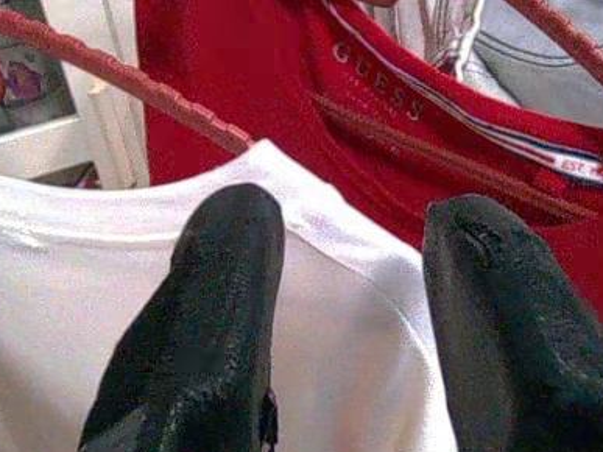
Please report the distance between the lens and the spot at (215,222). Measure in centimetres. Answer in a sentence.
In camera coordinates, the spot at (215,222) has a depth of 8.5 cm.
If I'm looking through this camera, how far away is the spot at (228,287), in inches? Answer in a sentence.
From where the picture was taken, the spot at (228,287) is about 2.8 in away.
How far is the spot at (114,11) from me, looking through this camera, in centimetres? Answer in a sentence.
The estimated depth of the spot at (114,11) from the camera is 65.5 cm.
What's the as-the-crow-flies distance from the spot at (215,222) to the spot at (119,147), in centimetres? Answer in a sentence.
A straight line from the spot at (215,222) to the spot at (119,147) would be 70.0 cm long.
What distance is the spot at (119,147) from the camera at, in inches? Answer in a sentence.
In camera coordinates, the spot at (119,147) has a depth of 29.4 in.
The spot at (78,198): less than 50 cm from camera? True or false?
true
